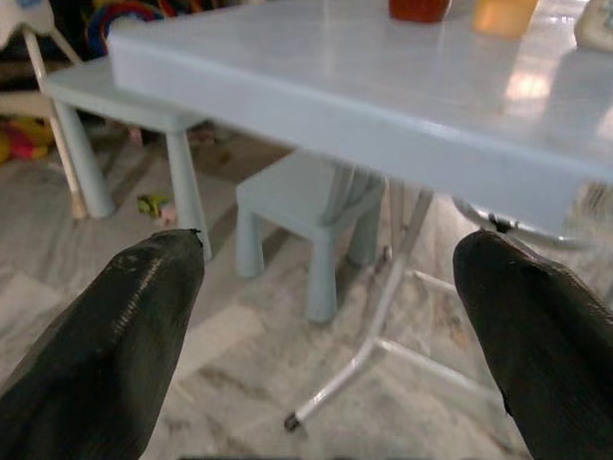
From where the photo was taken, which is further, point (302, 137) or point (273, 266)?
point (273, 266)

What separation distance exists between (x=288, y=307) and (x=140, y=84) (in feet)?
2.642

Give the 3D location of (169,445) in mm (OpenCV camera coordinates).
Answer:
(-272, 428, 808)

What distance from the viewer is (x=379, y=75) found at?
27.8cm

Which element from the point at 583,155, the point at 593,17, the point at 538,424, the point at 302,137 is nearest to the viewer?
the point at 538,424

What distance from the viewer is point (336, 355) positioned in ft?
3.162

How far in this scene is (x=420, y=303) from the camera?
3.550 feet

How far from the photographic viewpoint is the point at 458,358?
3.156 ft

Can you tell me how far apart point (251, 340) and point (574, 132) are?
88.2 centimetres

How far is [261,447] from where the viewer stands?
2.659 feet

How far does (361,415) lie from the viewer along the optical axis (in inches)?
33.84

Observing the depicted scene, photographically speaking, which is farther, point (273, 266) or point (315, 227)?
point (273, 266)

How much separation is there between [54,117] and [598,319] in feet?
4.727

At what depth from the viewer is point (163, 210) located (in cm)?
133.1

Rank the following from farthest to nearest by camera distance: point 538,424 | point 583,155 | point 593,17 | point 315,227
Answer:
1. point 315,227
2. point 593,17
3. point 583,155
4. point 538,424

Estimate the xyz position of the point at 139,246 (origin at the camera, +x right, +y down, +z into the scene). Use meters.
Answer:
(-0.032, 0.003, 0.079)

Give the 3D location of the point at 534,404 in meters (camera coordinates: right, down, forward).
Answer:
(0.040, 0.031, 0.071)

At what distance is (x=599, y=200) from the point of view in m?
0.183

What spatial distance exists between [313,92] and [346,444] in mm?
770

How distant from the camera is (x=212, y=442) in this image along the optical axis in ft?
2.673

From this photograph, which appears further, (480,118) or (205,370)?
(205,370)

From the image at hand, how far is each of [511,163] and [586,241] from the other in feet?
0.169

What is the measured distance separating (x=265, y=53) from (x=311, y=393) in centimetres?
76.0
